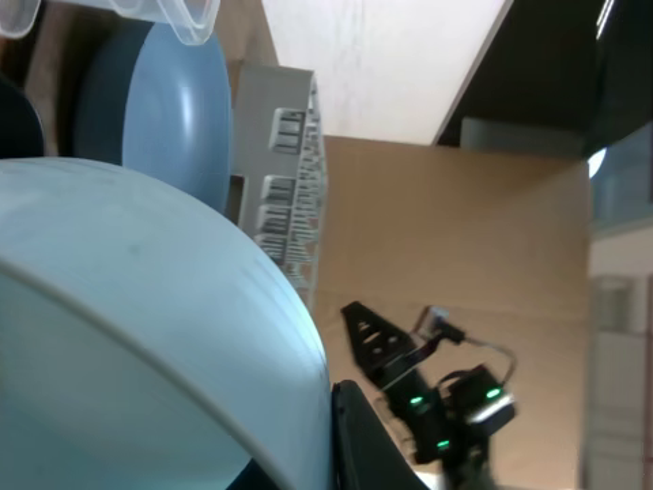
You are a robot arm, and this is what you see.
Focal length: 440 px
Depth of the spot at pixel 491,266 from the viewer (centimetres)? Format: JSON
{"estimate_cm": 110.7}
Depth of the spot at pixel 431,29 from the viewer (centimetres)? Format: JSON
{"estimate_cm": 69.7}
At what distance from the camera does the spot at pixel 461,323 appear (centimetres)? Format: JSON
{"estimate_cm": 109.3}
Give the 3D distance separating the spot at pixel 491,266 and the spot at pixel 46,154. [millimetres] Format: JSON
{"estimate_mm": 1036}
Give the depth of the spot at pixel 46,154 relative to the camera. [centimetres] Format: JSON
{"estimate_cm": 24.9}
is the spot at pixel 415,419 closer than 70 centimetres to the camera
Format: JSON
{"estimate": true}
